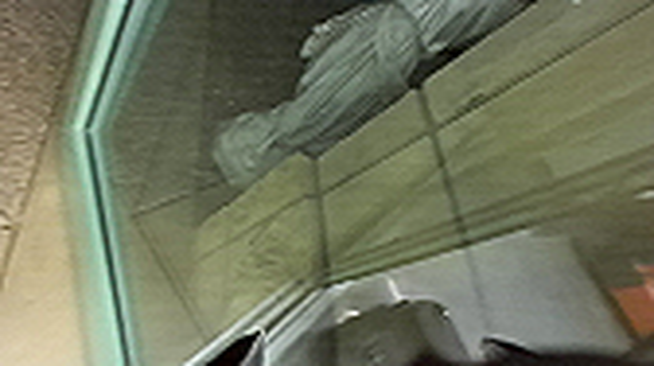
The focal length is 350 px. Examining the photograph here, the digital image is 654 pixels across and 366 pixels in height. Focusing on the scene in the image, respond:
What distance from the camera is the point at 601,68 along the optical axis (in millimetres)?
260

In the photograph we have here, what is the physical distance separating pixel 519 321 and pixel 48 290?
3.662 feet

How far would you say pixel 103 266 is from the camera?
37.97 inches

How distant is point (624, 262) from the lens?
8.30 inches

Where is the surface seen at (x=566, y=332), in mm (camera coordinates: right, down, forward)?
(148, 93, 218)

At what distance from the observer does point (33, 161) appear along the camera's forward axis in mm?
1031

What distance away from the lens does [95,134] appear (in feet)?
3.62

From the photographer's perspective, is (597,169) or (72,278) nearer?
(597,169)

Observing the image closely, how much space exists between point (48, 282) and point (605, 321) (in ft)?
3.85

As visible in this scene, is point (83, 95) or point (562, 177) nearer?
point (562, 177)

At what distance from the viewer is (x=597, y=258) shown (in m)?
0.22

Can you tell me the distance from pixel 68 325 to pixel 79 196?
360mm

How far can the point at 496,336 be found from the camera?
250mm

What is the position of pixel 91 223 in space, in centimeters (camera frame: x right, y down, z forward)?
(-67.9, 11.9, 101.9)

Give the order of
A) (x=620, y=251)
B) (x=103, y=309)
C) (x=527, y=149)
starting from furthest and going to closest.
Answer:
1. (x=103, y=309)
2. (x=527, y=149)
3. (x=620, y=251)

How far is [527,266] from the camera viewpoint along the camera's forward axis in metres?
0.25

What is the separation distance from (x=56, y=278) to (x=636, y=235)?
1.20 m
